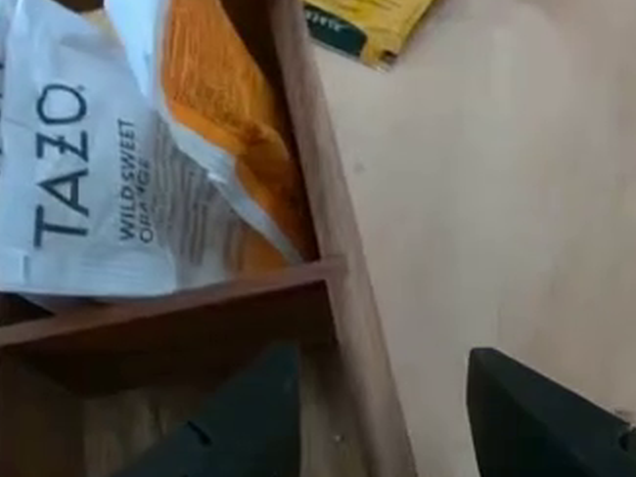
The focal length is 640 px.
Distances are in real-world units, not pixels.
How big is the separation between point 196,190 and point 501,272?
8.6cm

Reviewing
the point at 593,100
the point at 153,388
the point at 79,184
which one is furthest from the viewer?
the point at 593,100

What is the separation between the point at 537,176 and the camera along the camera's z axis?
18.2 cm

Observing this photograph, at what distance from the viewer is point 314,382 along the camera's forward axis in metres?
0.16

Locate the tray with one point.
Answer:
(349, 393)

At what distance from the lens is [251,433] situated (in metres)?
0.07

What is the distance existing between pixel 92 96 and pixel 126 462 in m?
0.09

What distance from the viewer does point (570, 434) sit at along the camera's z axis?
0.07 m

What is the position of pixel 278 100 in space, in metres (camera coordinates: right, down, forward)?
(-0.009, -0.031, 0.143)

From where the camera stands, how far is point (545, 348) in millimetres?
158

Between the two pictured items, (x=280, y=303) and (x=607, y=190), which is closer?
(x=280, y=303)

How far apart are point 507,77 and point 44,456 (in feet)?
0.55

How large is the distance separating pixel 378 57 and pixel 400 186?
0.158ft

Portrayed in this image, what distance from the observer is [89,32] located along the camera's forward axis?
12.8 cm

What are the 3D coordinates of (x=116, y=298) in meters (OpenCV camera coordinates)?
(-0.038, 0.011, 0.122)

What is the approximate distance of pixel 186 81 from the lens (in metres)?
0.11

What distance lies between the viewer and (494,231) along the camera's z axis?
0.17 meters

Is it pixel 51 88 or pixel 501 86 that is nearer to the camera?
pixel 51 88
